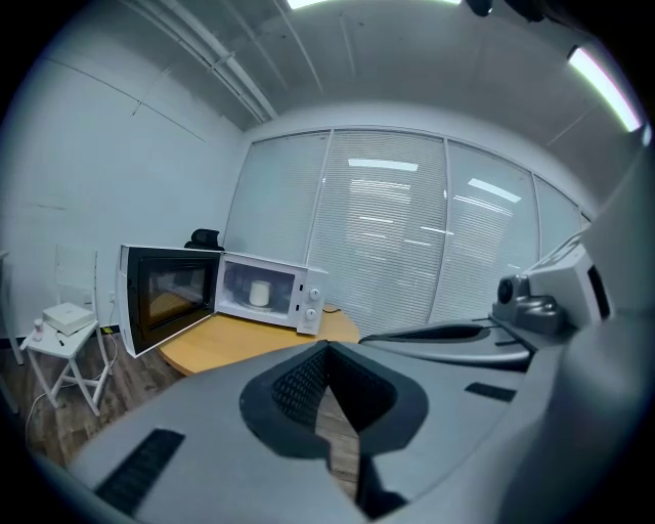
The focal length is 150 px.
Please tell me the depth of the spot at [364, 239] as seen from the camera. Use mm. About 1239 mm
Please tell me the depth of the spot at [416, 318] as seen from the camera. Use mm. About 1081 mm
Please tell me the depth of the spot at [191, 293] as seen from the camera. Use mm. About 404 mm
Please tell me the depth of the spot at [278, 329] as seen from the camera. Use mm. About 578 mm
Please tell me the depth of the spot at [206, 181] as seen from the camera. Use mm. About 1490 mm
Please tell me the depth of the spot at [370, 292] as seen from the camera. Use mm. About 1203 mm
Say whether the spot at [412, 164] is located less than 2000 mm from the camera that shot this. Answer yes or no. Yes
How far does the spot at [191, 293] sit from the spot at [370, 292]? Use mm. About 1132 mm
